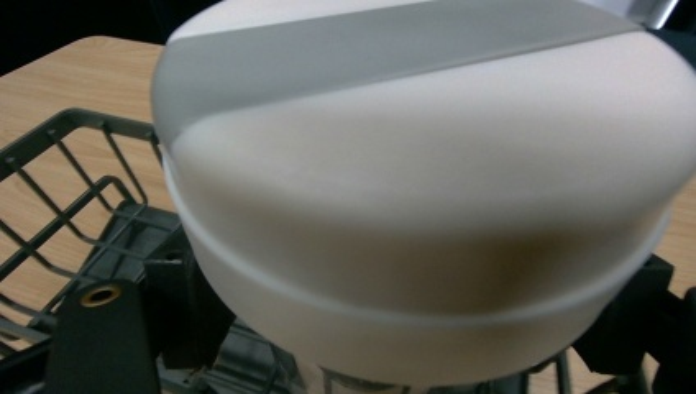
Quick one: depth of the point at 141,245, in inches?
7.7in

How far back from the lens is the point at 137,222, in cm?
19.8cm

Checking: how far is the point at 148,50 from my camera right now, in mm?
452mm

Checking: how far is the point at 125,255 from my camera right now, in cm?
19.1cm

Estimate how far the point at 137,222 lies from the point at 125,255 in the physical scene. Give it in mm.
19mm

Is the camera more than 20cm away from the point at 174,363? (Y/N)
N

